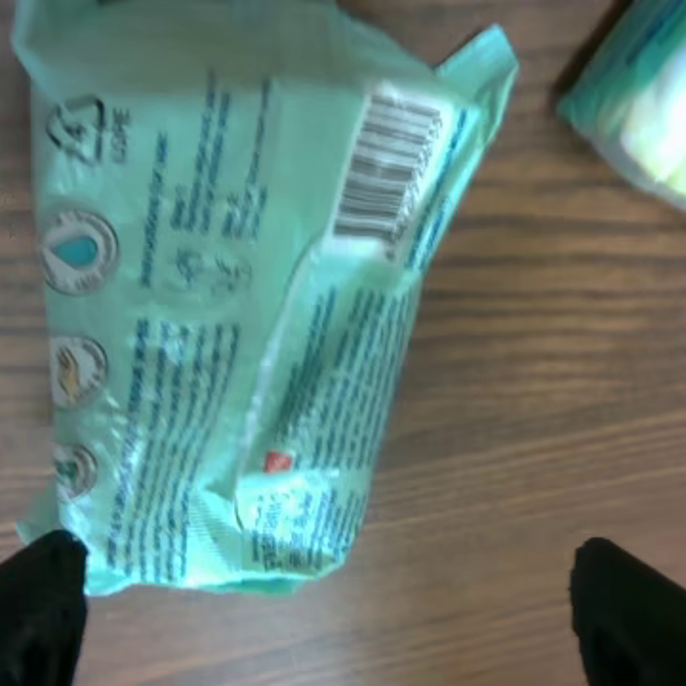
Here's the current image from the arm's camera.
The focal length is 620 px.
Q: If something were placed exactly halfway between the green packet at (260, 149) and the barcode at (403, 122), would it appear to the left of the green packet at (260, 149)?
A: No
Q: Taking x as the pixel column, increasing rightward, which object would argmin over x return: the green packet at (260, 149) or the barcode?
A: The green packet
